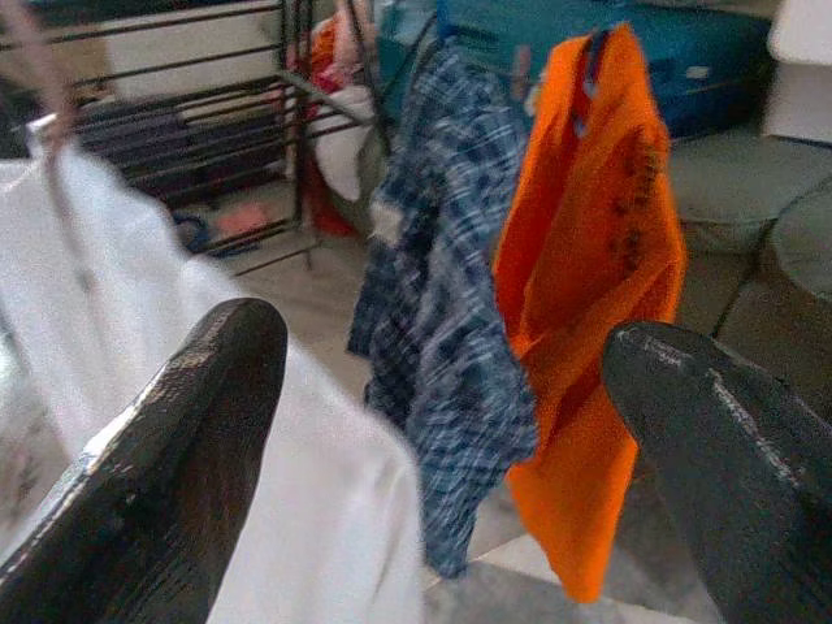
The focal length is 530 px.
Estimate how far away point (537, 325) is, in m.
0.567
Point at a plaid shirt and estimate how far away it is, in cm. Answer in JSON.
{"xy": [449, 382], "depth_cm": 37.8}
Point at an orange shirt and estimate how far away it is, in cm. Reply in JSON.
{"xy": [590, 254], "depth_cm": 49.4}
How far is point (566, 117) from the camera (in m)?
0.534
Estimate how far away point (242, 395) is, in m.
0.078
